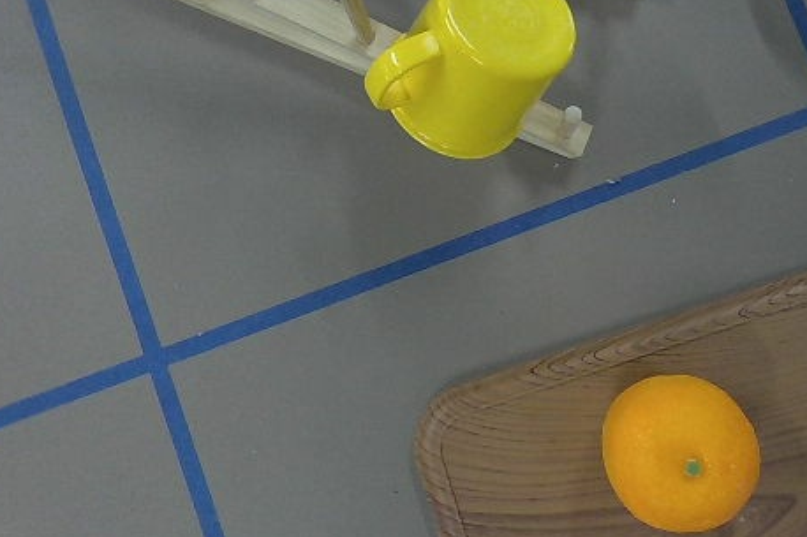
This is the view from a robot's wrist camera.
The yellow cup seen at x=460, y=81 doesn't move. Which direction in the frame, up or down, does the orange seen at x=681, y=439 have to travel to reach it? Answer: up
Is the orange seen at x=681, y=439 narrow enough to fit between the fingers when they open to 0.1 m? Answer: yes
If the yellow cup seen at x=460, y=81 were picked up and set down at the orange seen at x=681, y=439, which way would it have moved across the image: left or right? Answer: right
